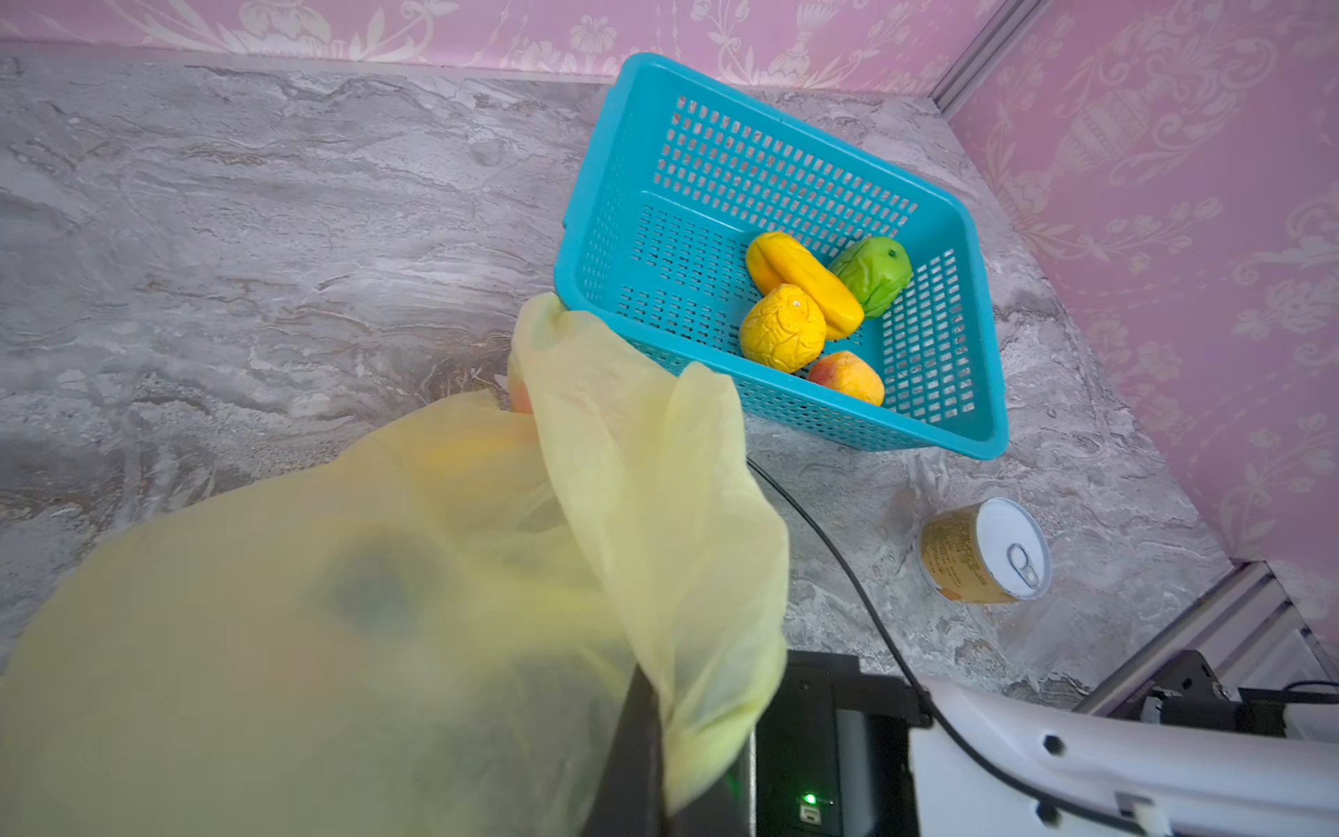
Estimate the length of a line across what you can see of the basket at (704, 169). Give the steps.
True span ≈ 35.9 cm
Edge pixels: (579, 173), (1001, 375)
Apparent span = √((1001 − 579)² + (375 − 173)²) = 468 px
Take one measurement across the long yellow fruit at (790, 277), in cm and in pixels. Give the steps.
True span ≈ 12.4 cm
Edge pixels: (752, 241), (851, 333)
Apparent span = √((851 − 752)² + (333 − 241)²) = 135 px
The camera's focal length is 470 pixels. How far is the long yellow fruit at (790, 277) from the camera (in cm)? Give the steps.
Depth = focal length × true span / apparent span = 470 × 12.4 / 135 = 43.2 cm
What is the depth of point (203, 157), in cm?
35.7
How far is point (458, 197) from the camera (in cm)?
41.3
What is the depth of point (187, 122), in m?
0.36
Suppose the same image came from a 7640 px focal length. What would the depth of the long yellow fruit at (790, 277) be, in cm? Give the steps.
Depth = focal length × true span / apparent span = 7640 × 12.4 / 135 = 701.7 cm
